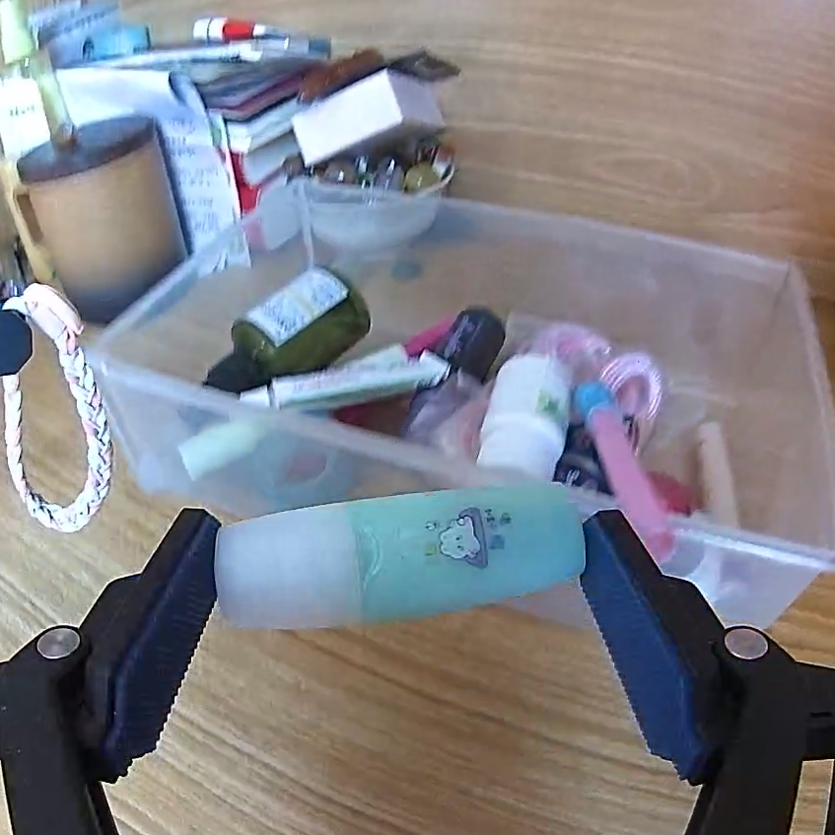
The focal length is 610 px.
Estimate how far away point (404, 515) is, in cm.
11.2
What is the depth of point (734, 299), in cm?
25.0
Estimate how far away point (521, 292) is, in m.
0.298
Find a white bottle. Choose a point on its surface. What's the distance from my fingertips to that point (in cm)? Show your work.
Where the fingertips would meet: at (402, 536), depth ≈ 12.9 cm
White bottle: at (526, 414), depth ≈ 19.6 cm
Ahead = object depth − fingertip depth = 19.6 − 12.9 = 6.7 cm
Right of the fingertips ≈ 4.1 cm
Down from the fingertips ≈ -2.2 cm
Straight-line distance = √(ahead² + right² + down²) = √(6.7² + 4.1² + (-2.2)²) = 8.2 cm
